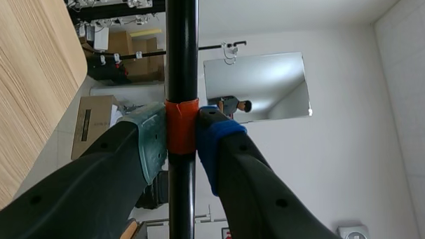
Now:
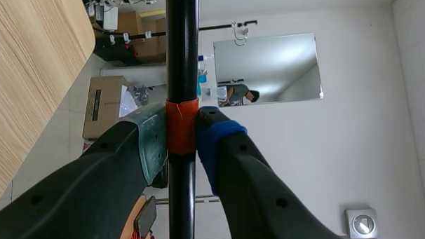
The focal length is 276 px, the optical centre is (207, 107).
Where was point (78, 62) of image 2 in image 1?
[70, 90]
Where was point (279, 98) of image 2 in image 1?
[268, 115]
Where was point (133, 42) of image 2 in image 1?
[124, 62]
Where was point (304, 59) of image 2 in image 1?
[292, 77]
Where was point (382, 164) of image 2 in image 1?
[372, 180]
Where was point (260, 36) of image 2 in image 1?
[249, 55]
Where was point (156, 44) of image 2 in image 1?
[146, 64]
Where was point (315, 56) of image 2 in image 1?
[303, 73]
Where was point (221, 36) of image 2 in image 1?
[211, 55]
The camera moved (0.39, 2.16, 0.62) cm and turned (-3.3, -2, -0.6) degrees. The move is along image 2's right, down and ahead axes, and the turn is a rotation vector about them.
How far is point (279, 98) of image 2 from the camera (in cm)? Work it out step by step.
Match in image 1: (268, 115)
Lens distortion: small
Corrected for the turn = (268, 115) rotated by (3.3, 2, 0.6) degrees = (278, 100)
Shift in y = 100 - 98 = 2 px, too small to triangulate
Depth by eye ≈ 252.3 cm
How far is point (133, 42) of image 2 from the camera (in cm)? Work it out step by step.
Match in image 1: (124, 62)
Lens distortion: small
Corrected for the turn = (124, 62) rotated by (3.3, 2, 0.6) degrees = (134, 45)
Shift in y = 45 - 42 = 3 px, too small to triangulate
Depth by eye ≈ 230.2 cm
